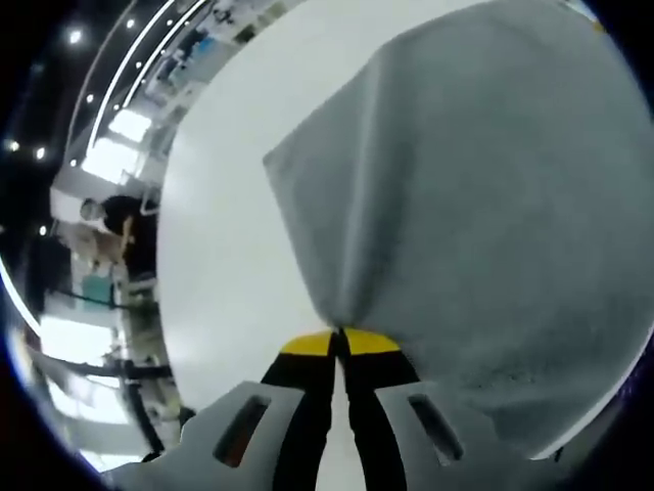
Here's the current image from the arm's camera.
Is the camera more than 1000 mm away from pixel 177,181?
no
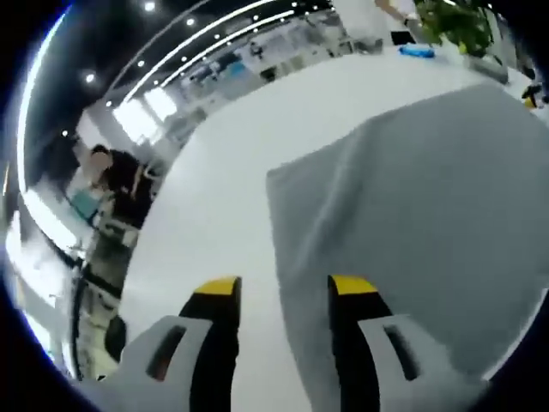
Is the camera more than 80 mm away from pixel 423,190?
yes
